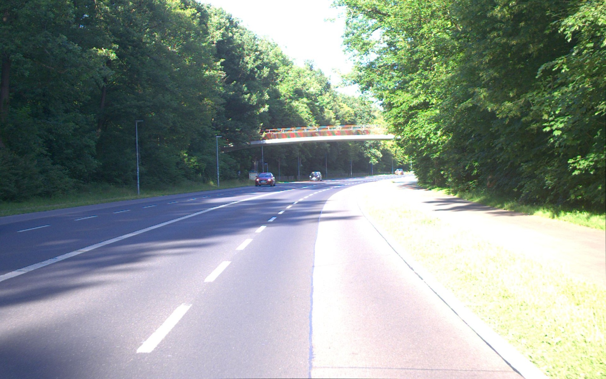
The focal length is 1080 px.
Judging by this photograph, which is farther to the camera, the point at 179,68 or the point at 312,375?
the point at 179,68

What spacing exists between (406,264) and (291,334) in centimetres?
794

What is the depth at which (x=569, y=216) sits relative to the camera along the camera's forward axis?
98.0ft

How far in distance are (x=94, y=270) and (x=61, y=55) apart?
1355 inches

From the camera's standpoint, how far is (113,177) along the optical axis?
7858cm

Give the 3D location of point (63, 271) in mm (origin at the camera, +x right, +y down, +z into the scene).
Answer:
(-3576, 1284, 16292)

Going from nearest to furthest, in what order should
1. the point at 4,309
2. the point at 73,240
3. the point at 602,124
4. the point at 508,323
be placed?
the point at 508,323, the point at 4,309, the point at 73,240, the point at 602,124

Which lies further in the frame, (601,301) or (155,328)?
(601,301)

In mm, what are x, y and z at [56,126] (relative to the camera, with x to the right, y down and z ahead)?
(-13002, -3120, 57635)

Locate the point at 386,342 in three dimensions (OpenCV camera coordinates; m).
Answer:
(0.77, 1.40, 9.72)

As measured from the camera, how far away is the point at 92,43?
5466 centimetres

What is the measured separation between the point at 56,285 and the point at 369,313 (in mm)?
4891

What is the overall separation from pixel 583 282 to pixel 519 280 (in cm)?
96

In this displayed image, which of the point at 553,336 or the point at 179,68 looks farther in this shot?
the point at 179,68

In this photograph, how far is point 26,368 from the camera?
8396mm

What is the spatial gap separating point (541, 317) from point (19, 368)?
5359 mm

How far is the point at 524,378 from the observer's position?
26.8ft

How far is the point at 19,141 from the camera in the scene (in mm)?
57338

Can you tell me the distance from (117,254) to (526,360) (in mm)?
11779

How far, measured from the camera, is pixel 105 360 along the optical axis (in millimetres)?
8697

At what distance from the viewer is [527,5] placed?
86.5 ft

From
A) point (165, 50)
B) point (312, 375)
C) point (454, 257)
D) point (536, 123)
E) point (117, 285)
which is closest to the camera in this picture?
point (312, 375)

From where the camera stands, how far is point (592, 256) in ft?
60.2
